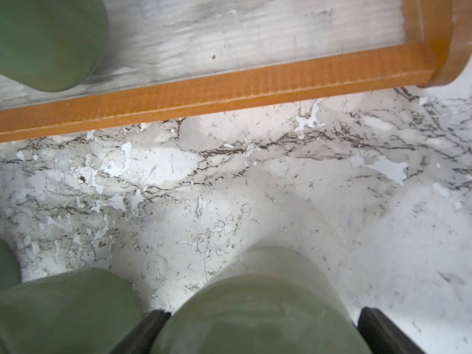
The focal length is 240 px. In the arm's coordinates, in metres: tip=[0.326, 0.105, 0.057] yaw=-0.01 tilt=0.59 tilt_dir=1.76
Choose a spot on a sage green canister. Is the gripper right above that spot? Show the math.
Sage green canister: pixel (31, 28)
Where the gripper would land: (271, 288)
Error right in the image ≈ -0.112 m
Error up in the image ≈ 0.124 m
Image right, in the arm's axes = (cos(yaw), sin(yaw)) = (cos(-0.01), sin(-0.01)) = (1.000, -0.010)
Image up, in the arm's axes = (-sin(yaw), cos(yaw)) = (0.010, 1.000)
Move = error right × image right + error up × image up = -0.112 × (1.000, -0.010) + 0.124 × (0.010, 1.000) = (-0.111, 0.125) m
Target = tip + move = (0.326, 0.105) + (-0.111, 0.125) = (0.215, 0.230) m
Length of the move = √((-0.111)² + 0.125²) = 0.167 m
Lined up (within 0.02 m)? 0.167 ≥ 0.02, so no
